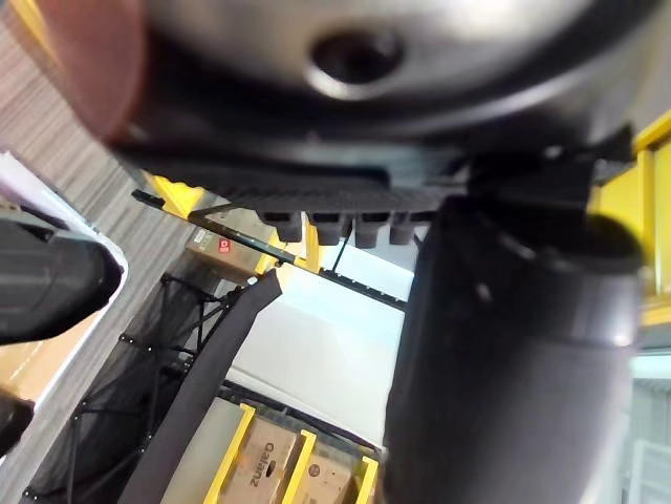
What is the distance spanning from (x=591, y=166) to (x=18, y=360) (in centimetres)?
56.8

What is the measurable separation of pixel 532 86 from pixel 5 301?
1.484ft

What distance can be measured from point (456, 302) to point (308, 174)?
0.108 feet

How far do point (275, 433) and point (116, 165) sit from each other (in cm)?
141.8

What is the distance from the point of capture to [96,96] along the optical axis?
0.045m

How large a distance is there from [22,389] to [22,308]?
0.145 metres

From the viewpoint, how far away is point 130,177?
47.71 inches

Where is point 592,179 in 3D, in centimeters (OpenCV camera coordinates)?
(3.6, -1.4, 4.6)

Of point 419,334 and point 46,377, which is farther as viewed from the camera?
point 46,377

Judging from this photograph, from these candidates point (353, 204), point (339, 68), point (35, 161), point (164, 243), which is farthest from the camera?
point (164, 243)

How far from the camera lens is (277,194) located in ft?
0.216

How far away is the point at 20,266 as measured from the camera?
11.94 inches

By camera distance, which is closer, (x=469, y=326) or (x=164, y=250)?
(x=469, y=326)

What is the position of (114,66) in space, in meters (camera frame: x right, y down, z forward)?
(-0.032, -0.027, 0.041)

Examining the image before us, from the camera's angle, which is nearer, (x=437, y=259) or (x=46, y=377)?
(x=437, y=259)

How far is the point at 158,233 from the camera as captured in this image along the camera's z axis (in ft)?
5.060

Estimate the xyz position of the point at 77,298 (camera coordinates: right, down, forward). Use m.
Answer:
(-0.346, 0.034, 0.392)

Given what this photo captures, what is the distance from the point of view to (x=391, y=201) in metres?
0.068

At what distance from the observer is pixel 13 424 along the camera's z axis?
35.1 cm

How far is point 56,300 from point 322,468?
5.197ft

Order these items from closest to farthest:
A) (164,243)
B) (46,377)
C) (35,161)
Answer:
(46,377), (35,161), (164,243)

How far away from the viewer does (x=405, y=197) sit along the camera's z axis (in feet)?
0.213

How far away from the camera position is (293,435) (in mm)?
1649
